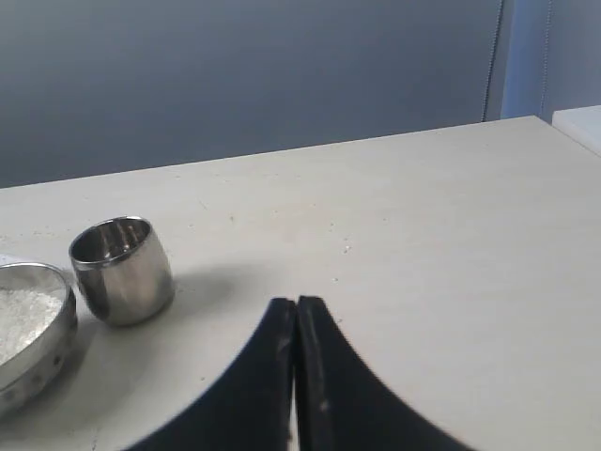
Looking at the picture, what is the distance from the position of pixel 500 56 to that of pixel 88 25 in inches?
29.88

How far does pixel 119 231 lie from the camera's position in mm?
412

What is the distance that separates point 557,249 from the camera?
416mm

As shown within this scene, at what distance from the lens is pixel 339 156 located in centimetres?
64.5

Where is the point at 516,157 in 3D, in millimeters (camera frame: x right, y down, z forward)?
(267, -60, 574)

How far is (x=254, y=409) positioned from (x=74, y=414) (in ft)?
1.06

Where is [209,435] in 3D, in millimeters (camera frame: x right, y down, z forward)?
(-12, 30, 61)

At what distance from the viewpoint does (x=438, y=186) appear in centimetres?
53.9

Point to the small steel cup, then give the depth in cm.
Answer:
(123,271), 36.8 cm

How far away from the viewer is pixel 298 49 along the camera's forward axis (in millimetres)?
857

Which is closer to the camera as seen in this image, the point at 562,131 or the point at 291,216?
the point at 291,216

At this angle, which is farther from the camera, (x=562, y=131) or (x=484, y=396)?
(x=562, y=131)

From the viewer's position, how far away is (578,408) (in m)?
0.29

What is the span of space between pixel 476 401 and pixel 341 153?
40.9cm

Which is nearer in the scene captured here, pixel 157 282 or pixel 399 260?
pixel 157 282

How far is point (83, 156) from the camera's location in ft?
3.02

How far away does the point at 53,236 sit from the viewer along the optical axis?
21.83 inches

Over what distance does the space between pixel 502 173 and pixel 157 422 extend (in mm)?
444
